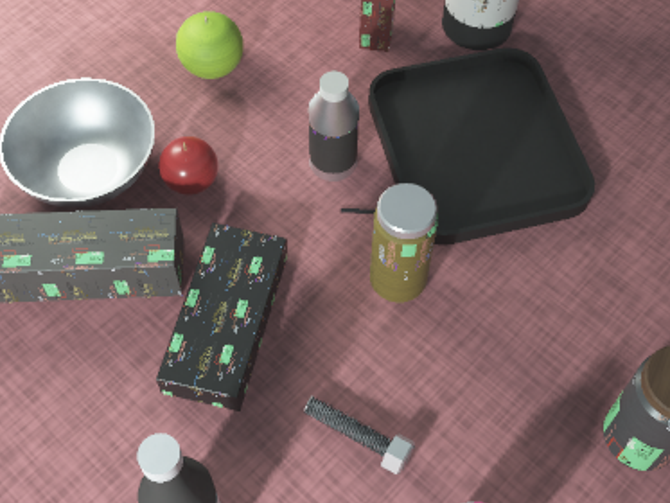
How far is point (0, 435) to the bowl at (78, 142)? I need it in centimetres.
34.6cm

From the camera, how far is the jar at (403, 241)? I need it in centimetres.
90.5cm

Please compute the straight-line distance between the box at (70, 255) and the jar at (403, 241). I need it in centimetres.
33.0cm

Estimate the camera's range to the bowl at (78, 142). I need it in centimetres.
110.7cm

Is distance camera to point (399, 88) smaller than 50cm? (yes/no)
no

